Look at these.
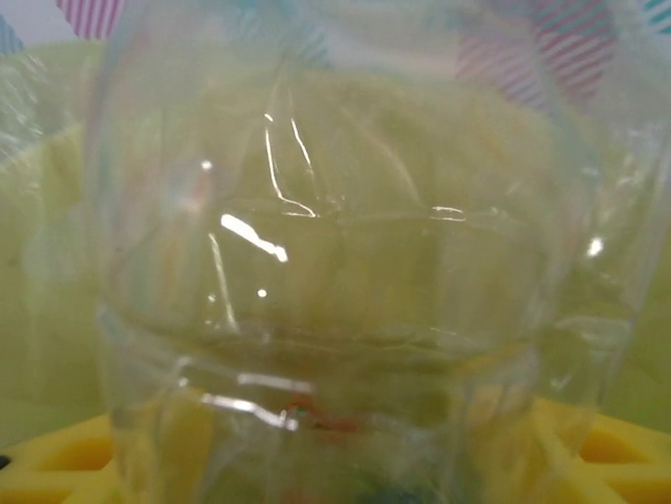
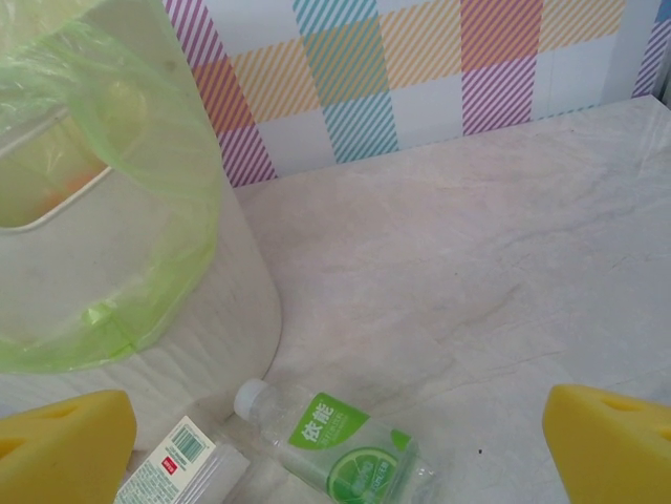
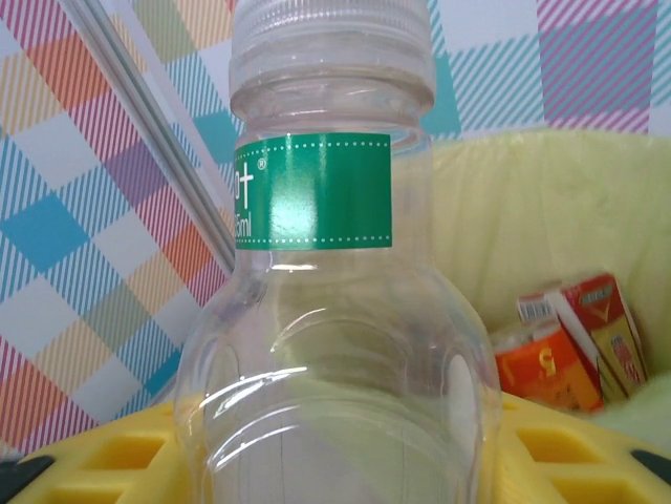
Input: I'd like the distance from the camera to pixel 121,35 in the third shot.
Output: Relative to the camera, pixel 121,35 in the third shot sits at a depth of 64.3 cm.
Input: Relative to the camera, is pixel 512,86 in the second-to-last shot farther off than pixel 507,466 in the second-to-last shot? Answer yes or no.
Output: Yes.
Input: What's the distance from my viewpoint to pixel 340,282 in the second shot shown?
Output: The depth of pixel 340,282 in the second shot shown is 42.9 cm.
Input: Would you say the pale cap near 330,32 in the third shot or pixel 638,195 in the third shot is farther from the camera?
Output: In terms of distance to the camera, between the pale cap near 330,32 in the third shot and pixel 638,195 in the third shot the larger belongs to pixel 638,195 in the third shot.
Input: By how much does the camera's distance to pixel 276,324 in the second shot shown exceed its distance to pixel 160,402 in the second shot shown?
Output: Pixel 276,324 in the second shot shown is farther from the camera than pixel 160,402 in the second shot shown by 10.0 cm.
